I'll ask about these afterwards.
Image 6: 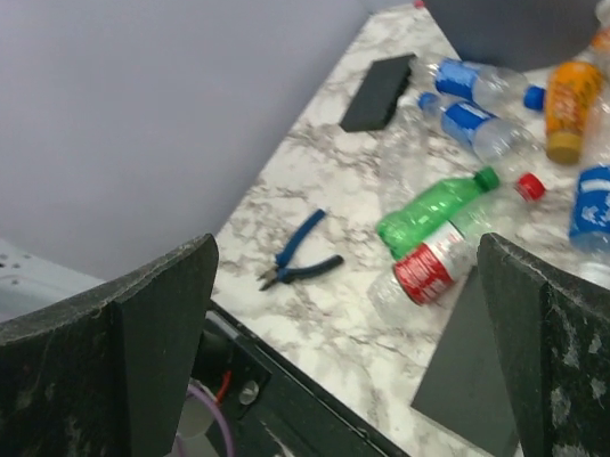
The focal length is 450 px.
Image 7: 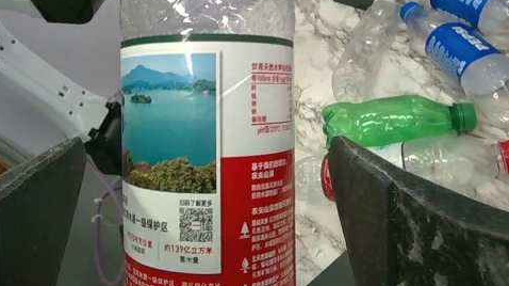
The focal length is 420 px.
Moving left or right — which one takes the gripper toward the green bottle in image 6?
Right.

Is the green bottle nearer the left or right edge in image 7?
Right.

